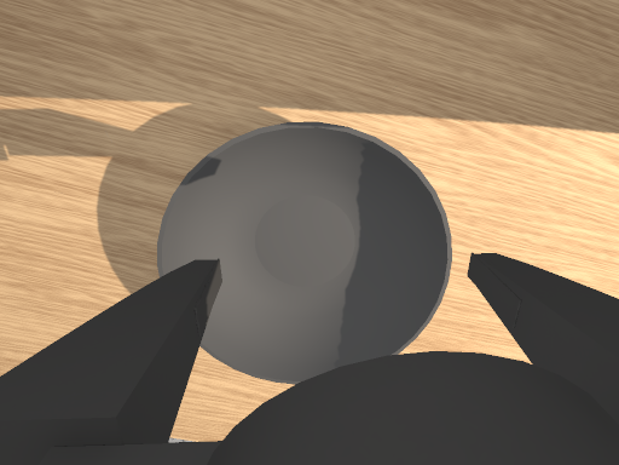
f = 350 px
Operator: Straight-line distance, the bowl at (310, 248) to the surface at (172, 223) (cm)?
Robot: Around 10.6 cm.
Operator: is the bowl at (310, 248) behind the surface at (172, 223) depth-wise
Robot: yep
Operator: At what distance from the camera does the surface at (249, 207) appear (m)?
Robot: It's about 0.262 m away.
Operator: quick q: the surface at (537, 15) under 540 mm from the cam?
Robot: yep
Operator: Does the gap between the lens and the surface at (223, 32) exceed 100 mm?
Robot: yep
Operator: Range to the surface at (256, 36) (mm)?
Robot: Approximately 224 mm.
